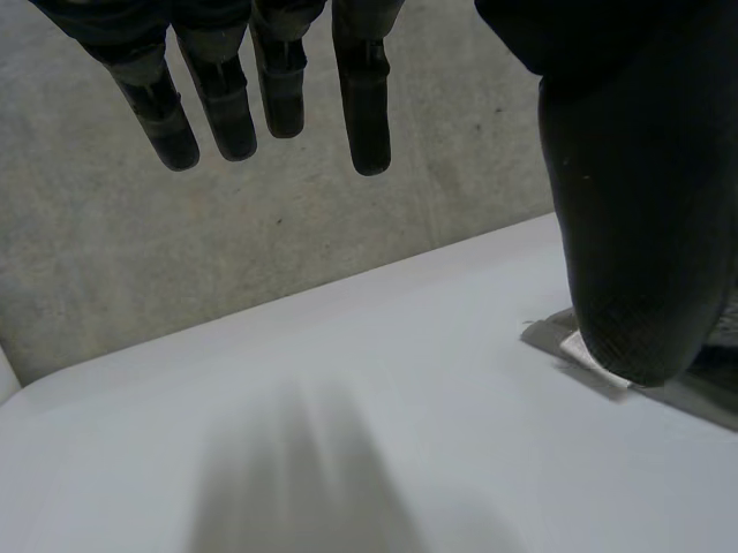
How much is the distance from the surface at column 399, row 52 to the surface at column 305, row 167?
[a] 360 mm
[b] 198 mm
[c] 109 mm
[d] 654 mm
=> b
What is the distance between the surface at column 427, row 181 and the surface at column 296, row 192, measured point to point?
[a] 86 mm
[b] 184 mm
[c] 40 mm
=> b
Tell me if the surface at column 512, row 241 is beyond 1000 mm from the camera.
[a] No
[b] Yes
=> a
Camera-to-surface at column 143, row 370 range?
[a] 271 mm
[b] 469 mm
=> b
